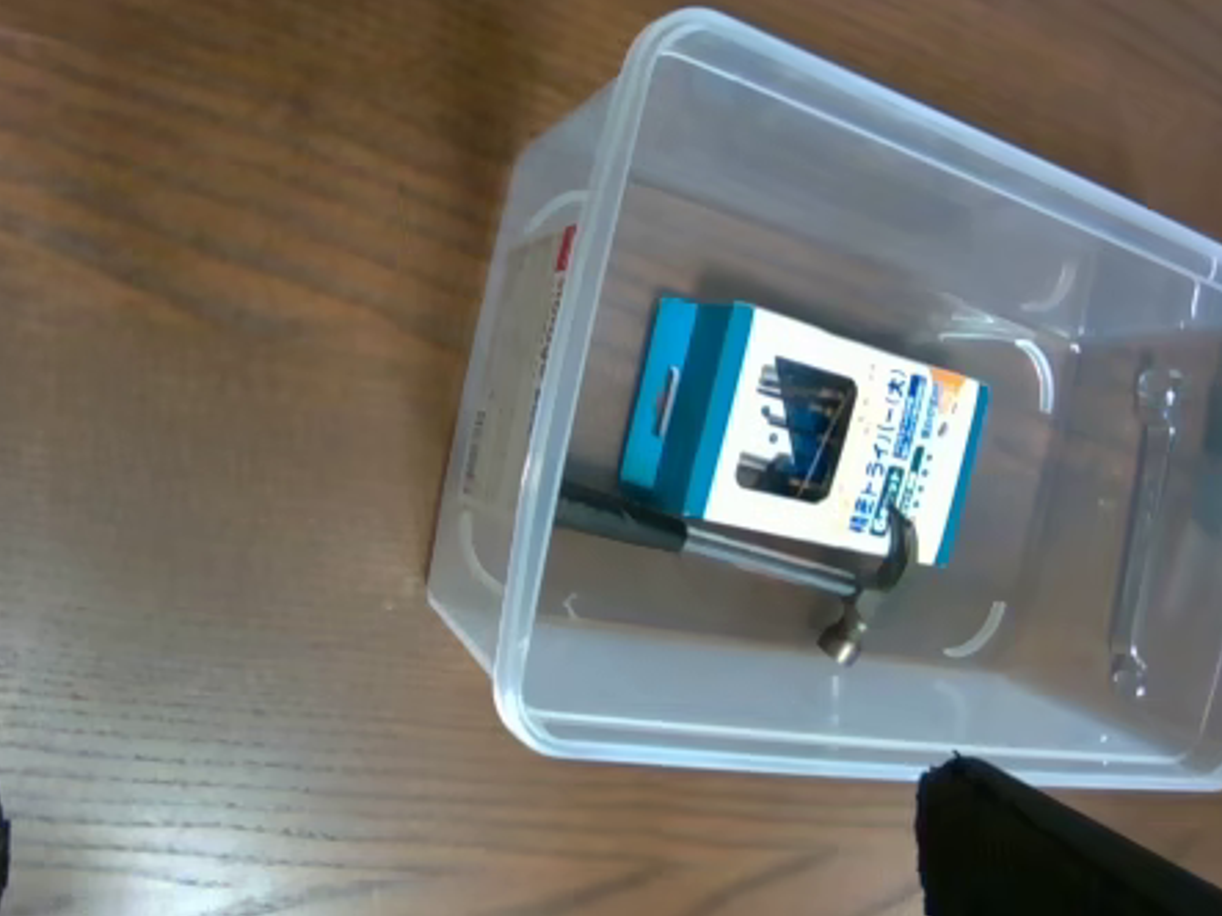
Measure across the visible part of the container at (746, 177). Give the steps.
True span ≈ 18.5 cm
Edges: (824, 773), (962, 125)
Apparent span = √((962 − 824)² + (773 − 125)²) = 663 px
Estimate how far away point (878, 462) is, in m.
0.334
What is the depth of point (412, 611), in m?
0.308
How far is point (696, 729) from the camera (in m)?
0.251
